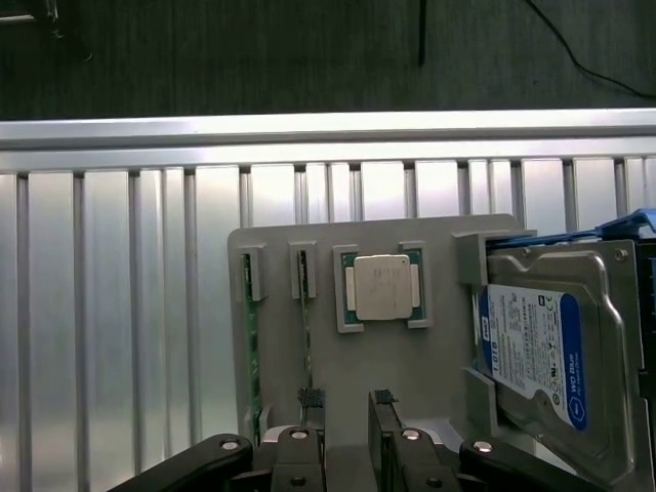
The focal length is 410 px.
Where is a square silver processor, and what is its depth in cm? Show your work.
Pixel: (383, 277)
Opposite edges: (381, 255), (384, 318)
Apparent span = √((384 − 381)² + (318 − 255)²) = 63 px
Actual span ≈ 4.2 cm
Distance = focal length × actual span / apparent span = 410 × 4.2 / 63 = 27.3 cm
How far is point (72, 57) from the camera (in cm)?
112.3
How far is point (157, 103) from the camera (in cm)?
112.4
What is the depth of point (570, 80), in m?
1.19
